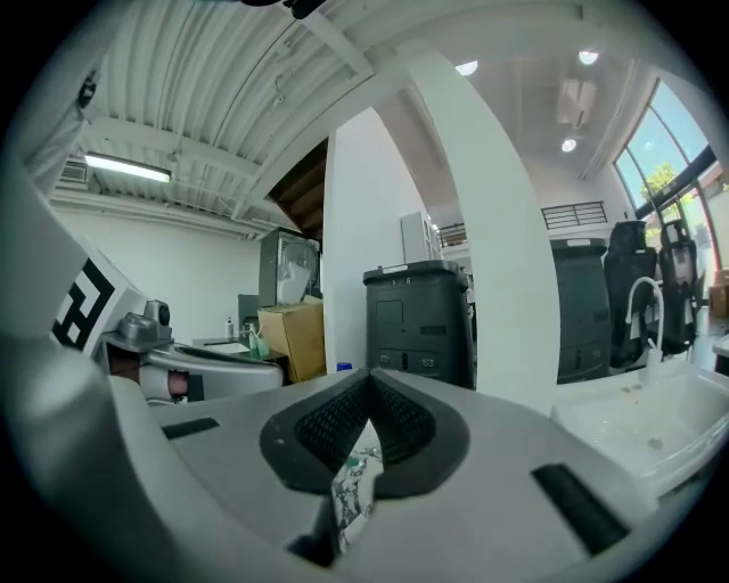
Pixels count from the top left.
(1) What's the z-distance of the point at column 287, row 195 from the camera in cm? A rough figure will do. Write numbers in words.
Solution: Two hundred thirteen centimetres
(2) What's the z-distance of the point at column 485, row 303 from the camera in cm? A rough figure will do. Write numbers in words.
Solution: Thirty-eight centimetres
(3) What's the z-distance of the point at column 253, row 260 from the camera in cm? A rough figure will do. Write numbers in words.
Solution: Three hundred twenty-five centimetres
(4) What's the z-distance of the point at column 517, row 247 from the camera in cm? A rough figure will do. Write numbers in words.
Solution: Thirty-four centimetres
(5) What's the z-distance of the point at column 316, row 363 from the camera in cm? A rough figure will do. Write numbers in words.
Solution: One hundred three centimetres
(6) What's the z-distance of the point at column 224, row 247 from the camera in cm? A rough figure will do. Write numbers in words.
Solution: Two hundred seventy-nine centimetres
